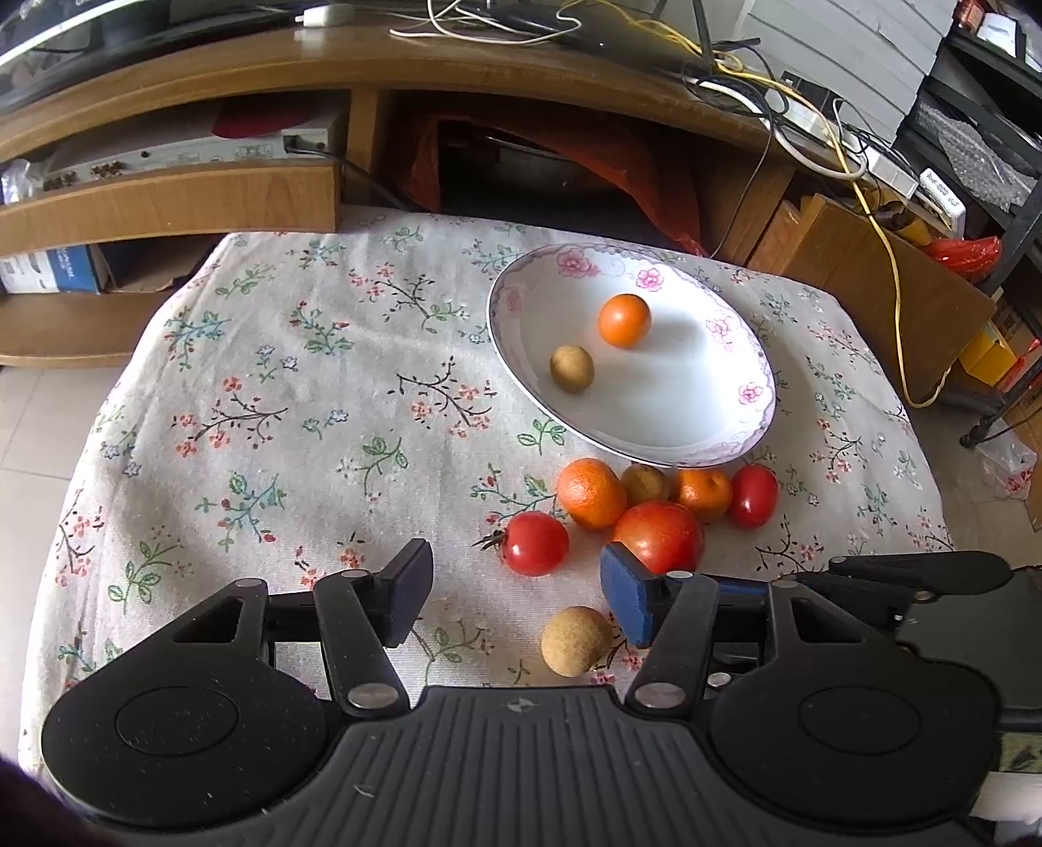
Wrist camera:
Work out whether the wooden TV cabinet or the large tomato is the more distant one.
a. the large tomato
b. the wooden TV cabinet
b
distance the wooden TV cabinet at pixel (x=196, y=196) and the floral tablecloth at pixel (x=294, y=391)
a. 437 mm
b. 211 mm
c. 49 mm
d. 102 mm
b
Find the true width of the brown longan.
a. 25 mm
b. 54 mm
a
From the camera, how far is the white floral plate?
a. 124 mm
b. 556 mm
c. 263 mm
c
